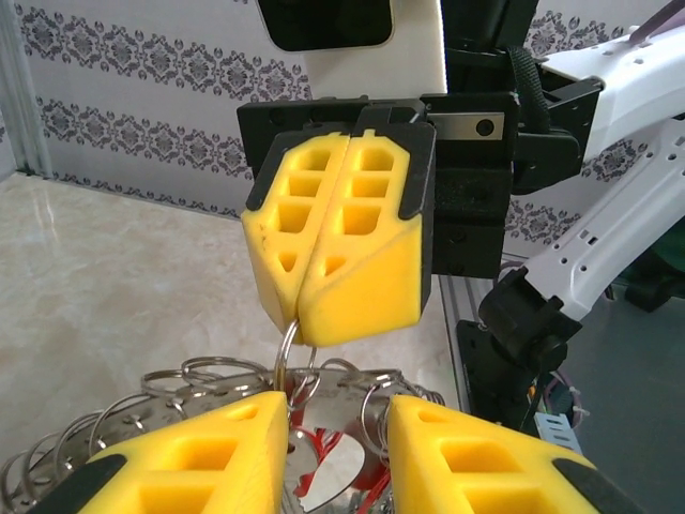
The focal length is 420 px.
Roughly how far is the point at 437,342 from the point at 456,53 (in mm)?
414

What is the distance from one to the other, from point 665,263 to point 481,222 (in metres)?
0.723

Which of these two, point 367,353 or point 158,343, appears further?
point 367,353

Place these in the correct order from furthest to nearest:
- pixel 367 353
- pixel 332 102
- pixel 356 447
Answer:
pixel 367 353 → pixel 356 447 → pixel 332 102

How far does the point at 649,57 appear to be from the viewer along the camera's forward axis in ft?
0.860

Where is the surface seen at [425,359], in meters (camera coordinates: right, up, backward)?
(0.111, -0.122, -0.520)

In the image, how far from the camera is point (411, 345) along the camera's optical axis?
0.535 metres

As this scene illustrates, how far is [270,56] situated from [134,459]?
0.649 meters

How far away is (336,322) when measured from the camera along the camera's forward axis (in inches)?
4.08

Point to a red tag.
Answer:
(319,448)

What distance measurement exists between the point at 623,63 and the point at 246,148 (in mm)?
248

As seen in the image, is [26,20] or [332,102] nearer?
[332,102]

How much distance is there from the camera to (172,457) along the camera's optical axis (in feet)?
0.225

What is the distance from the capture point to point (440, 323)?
578mm

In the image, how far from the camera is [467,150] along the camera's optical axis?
154 millimetres

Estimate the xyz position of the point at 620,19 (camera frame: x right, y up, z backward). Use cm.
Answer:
(36.8, 31.1, -53.8)

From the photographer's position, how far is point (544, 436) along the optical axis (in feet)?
1.503

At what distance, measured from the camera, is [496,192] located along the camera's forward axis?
0.153 m
